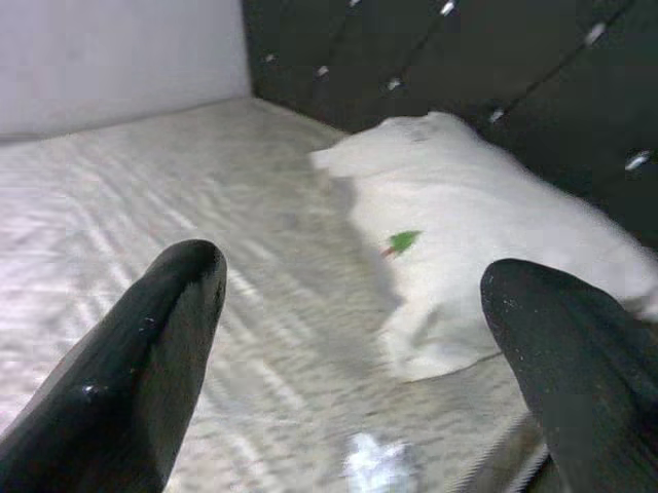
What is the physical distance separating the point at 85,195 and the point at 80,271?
28.0 cm

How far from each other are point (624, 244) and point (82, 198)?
0.974 meters

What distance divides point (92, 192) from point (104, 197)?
4.2cm

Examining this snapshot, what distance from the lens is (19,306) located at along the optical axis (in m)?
0.614

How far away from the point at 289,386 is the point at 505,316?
0.448 metres

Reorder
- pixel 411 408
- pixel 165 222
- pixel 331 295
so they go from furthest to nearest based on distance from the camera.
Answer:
1. pixel 165 222
2. pixel 331 295
3. pixel 411 408

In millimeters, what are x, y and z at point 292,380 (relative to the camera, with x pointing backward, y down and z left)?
(-511, 165, 48)

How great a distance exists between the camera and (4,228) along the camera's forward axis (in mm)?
786

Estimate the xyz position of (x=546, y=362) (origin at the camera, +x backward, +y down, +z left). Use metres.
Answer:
(-0.078, 0.022, -0.040)

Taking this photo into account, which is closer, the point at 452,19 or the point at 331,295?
the point at 331,295

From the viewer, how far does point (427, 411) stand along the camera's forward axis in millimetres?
479

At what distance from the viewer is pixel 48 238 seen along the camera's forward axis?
0.758 m

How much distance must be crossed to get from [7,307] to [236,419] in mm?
414

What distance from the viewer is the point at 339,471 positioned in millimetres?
422

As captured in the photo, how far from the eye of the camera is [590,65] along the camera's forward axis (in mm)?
699

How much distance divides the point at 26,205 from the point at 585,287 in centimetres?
103.3

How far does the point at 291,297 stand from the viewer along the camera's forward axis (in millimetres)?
635

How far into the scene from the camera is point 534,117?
79.9cm

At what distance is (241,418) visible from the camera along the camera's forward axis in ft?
1.538

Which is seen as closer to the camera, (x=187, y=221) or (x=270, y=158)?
(x=187, y=221)

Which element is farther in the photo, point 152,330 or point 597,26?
point 597,26

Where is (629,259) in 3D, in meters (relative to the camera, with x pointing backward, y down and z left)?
(-0.520, 0.016, -0.374)

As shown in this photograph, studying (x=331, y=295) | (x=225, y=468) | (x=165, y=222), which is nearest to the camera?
(x=225, y=468)
